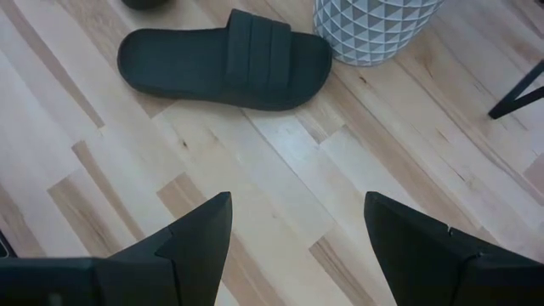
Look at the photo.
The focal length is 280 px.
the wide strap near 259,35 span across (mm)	66
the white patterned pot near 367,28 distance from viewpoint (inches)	11.1
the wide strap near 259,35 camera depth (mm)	288
